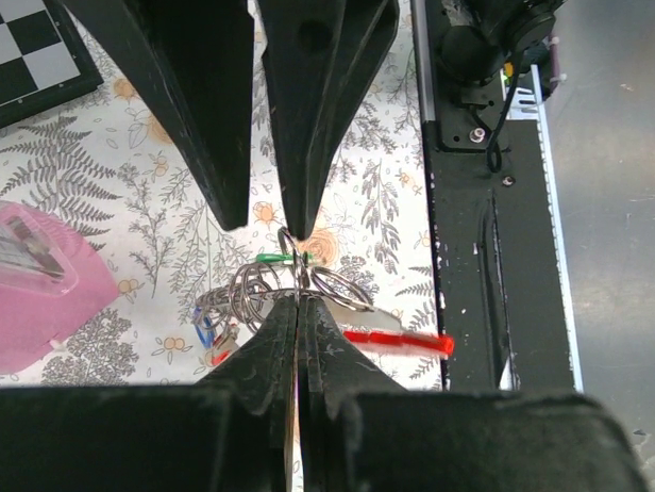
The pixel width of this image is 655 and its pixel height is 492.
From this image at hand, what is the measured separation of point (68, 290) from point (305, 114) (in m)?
0.27

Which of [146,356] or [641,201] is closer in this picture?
[146,356]

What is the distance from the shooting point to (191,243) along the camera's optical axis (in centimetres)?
39.2

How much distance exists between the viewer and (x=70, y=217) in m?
0.38

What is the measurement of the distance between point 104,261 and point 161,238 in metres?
0.05

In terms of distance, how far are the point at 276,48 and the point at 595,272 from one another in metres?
0.44

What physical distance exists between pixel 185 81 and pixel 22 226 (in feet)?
0.85

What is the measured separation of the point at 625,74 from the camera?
1.662ft

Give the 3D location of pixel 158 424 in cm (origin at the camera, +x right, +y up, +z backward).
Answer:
(-1.2, -1.2, -3.1)

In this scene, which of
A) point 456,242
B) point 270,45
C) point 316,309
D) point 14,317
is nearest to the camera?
point 270,45

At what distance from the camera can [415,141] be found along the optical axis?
44.9cm

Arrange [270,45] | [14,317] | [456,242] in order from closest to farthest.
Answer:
[270,45] → [14,317] → [456,242]

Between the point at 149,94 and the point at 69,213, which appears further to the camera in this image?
the point at 69,213

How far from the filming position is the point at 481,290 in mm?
424

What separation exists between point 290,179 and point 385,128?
1.098 feet

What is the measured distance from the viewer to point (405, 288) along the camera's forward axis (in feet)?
1.36

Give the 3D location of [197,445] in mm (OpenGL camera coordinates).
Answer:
(-9, -14, -31)

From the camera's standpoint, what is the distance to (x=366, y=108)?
448 millimetres

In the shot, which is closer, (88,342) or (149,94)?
(149,94)

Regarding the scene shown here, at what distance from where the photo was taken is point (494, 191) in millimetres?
447

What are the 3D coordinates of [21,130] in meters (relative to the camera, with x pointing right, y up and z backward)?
(-0.268, 0.101, -0.388)

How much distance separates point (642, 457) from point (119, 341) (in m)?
0.47

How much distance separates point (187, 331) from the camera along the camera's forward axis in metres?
0.38
